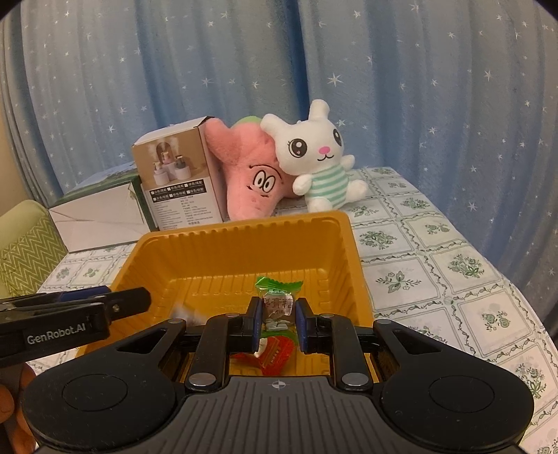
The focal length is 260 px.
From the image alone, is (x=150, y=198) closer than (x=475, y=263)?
No

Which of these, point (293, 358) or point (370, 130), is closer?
point (293, 358)

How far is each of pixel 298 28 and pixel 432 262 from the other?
1.773 ft

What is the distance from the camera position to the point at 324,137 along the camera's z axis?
372 mm

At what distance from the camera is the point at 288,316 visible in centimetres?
13.1

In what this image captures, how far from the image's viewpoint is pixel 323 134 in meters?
0.372

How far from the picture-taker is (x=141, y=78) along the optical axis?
0.598 m

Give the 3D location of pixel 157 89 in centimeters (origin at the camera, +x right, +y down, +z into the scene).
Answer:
(-37.6, -47.1, 64.3)

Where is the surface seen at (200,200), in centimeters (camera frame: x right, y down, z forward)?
(-13.7, -7.2, 44.0)

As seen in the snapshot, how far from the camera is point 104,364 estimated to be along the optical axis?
5.4cm

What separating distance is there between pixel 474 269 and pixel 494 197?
1.559 feet

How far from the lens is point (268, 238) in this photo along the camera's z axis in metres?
0.304

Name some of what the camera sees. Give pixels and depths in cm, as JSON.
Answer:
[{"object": "green-twisted wrapped candy", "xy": [277, 297], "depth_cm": 13.5}]

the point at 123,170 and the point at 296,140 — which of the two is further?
the point at 123,170

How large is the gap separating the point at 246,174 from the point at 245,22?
0.361 m

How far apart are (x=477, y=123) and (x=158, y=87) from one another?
2.995 ft

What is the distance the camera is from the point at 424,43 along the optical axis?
40.7cm

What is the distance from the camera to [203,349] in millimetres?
70
